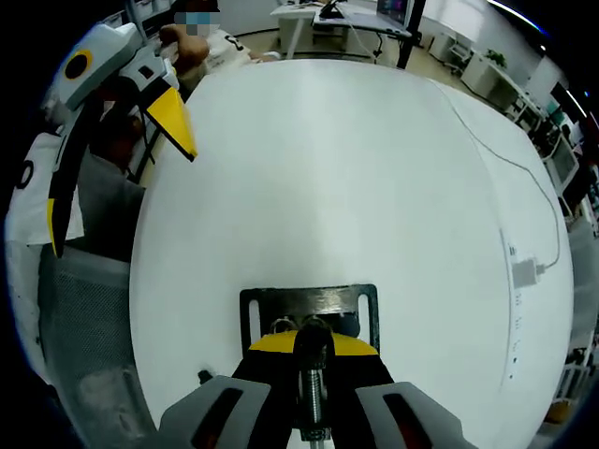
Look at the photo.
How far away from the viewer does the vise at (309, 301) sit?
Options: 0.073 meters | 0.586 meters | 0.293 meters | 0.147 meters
0.147 meters
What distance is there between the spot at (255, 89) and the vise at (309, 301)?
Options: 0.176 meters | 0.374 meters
0.374 meters
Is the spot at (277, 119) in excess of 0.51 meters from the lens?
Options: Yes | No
No
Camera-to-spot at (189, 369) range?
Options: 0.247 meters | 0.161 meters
0.161 meters
